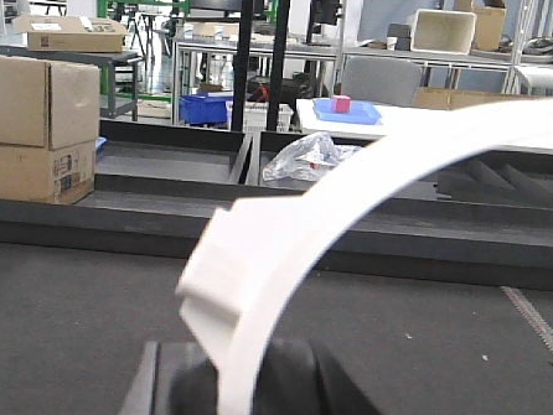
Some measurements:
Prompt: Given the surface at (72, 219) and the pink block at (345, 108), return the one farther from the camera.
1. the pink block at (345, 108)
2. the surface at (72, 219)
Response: 1

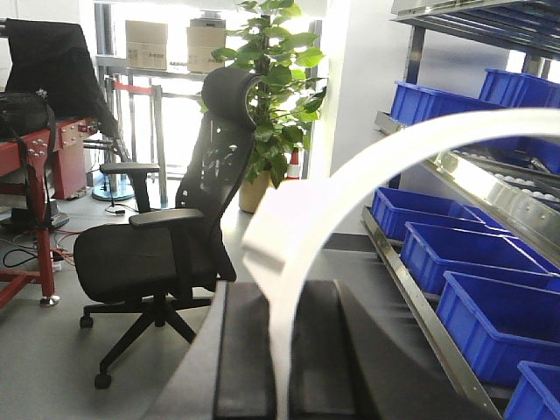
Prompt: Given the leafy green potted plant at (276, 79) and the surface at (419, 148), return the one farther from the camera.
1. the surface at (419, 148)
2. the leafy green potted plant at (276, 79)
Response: 2

